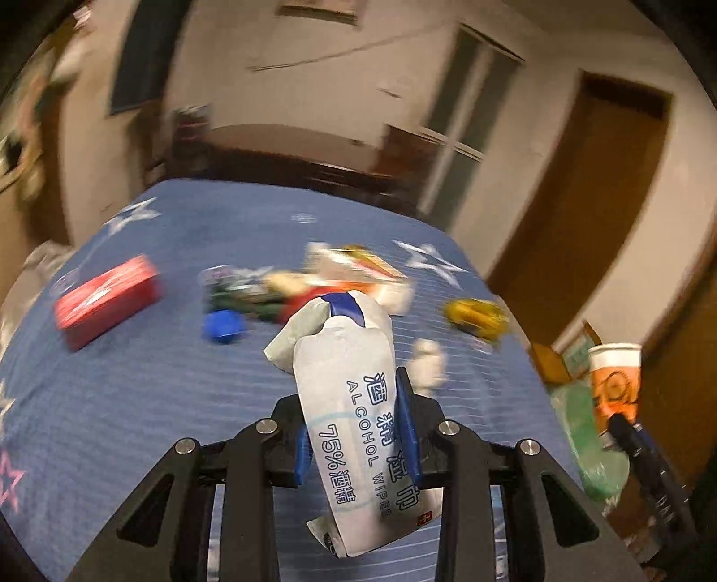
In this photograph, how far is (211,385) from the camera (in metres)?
0.23

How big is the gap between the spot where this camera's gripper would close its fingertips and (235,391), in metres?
0.17

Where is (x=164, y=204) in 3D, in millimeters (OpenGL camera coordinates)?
(-408, 211, -445)

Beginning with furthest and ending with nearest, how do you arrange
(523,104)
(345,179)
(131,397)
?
(523,104)
(345,179)
(131,397)

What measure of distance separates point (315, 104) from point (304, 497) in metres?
2.21

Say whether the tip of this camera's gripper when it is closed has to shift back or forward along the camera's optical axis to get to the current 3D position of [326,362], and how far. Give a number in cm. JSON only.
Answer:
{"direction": "back", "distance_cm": 4.1}

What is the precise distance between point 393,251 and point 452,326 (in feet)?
0.66

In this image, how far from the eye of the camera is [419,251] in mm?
573

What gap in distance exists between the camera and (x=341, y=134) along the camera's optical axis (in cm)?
181.0

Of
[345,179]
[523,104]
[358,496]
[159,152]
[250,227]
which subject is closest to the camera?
[358,496]

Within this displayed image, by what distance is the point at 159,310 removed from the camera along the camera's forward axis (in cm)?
27.2

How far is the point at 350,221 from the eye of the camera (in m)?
0.58

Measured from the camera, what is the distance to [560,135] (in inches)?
50.74

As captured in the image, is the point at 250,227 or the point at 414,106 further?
the point at 414,106

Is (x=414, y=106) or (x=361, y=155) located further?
(x=414, y=106)

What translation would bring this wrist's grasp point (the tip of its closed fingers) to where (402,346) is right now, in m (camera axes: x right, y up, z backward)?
(0.057, -0.020, -0.218)

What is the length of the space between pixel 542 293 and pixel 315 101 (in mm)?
2204

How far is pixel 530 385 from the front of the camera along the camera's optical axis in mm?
358

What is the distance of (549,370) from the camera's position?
1135 mm

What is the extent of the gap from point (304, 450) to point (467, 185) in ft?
8.59

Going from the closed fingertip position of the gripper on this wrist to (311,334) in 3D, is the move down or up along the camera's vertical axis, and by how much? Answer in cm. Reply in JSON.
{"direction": "up", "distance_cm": 2.3}

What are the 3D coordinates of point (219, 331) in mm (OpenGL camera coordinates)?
(-149, -30, -269)

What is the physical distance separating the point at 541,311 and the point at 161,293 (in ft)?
6.96

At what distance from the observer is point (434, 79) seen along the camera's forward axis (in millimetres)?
1539

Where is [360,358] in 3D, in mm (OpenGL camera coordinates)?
(1, -19, -93)

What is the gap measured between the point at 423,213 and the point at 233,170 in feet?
6.22

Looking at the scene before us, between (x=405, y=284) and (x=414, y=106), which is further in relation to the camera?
(x=414, y=106)
